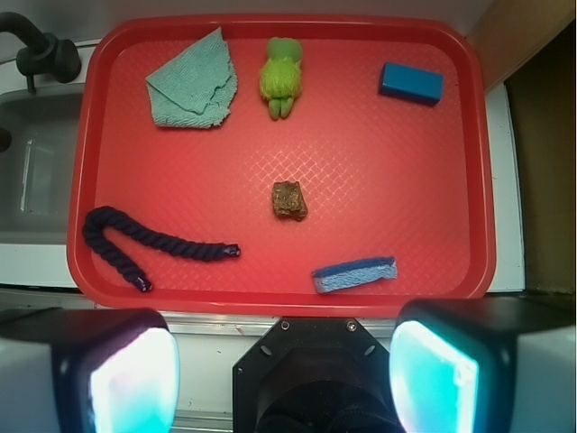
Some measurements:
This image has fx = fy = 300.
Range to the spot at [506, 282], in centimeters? 29.5 centimeters.
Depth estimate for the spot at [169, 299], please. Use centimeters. 29.7 centimeters.
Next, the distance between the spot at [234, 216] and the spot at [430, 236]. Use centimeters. 20.4 centimeters.
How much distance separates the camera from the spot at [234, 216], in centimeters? 31.3 centimeters.
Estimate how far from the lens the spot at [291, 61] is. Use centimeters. 29.0 centimeters.
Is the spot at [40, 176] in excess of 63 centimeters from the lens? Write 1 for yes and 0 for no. 0
